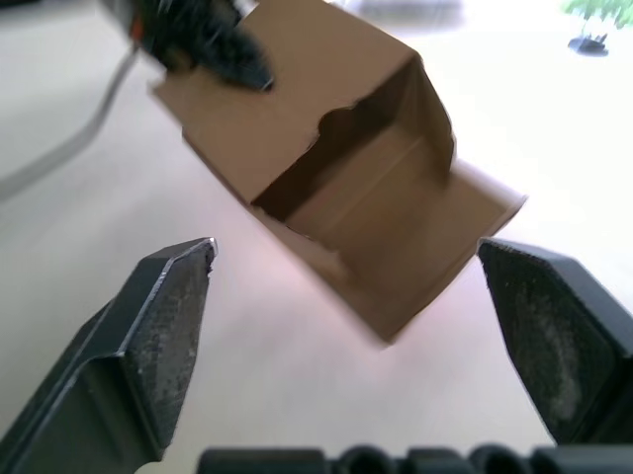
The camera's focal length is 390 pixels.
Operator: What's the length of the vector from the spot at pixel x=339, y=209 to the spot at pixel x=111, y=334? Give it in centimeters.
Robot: ~16.6 centimeters
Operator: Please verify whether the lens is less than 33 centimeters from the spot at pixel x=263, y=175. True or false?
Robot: true
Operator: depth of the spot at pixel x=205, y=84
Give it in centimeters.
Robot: ~23.0 centimeters
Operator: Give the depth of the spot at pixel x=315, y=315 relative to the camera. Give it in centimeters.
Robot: ~22.2 centimeters
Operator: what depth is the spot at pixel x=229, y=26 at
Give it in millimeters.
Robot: ~224 millimeters
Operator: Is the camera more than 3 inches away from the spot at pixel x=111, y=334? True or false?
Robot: false
